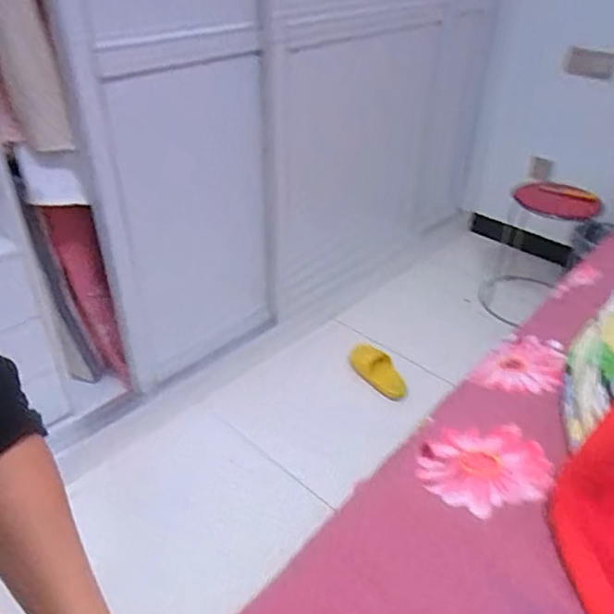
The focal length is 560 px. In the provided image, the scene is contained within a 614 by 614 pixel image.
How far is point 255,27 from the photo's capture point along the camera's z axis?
131.1 cm

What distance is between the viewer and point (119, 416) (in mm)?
1529

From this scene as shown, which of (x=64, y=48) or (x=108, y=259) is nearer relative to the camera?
(x=64, y=48)

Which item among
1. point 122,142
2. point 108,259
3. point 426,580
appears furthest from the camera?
point 122,142

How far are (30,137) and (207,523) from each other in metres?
0.980

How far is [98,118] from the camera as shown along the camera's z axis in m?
1.116

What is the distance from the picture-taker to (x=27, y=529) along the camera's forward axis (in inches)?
15.30

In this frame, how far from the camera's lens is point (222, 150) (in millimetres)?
1527

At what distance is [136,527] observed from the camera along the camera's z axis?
1.370 m

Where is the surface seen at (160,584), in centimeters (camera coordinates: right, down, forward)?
(-34.3, 65.1, 131.6)

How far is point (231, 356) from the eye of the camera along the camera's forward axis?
5.751 ft

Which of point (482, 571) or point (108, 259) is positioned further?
point (108, 259)

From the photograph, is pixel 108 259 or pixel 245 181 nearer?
pixel 108 259

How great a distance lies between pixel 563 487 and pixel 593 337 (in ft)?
1.222

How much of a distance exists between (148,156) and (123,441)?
0.773m

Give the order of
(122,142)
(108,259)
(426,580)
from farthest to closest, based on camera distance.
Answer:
(122,142)
(108,259)
(426,580)

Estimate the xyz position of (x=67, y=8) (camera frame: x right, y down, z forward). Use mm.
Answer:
(-433, -541, 1018)

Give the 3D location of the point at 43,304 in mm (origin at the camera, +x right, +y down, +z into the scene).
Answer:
(-626, -6, 1337)

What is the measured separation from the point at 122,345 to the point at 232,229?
0.454 m

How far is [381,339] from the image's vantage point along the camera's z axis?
1.954m

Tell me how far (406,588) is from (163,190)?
1.244 metres

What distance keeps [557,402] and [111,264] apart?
98.8cm

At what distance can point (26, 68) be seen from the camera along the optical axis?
3.515 ft
